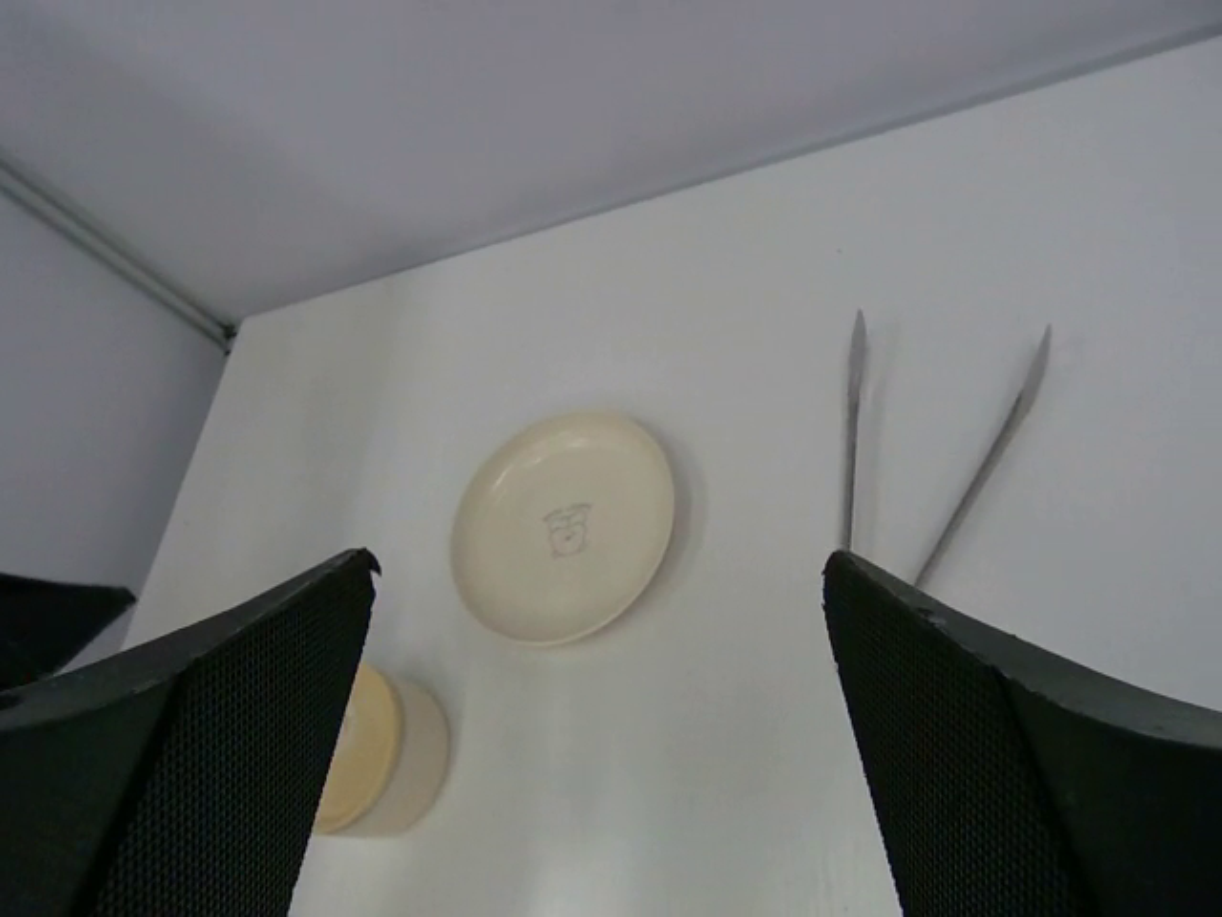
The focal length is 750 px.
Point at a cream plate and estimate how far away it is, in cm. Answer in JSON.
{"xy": [566, 516], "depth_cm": 60.7}
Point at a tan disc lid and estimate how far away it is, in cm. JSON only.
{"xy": [371, 734], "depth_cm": 51.0}
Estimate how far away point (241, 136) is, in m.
0.743
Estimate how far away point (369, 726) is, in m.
0.512
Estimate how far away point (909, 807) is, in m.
0.109
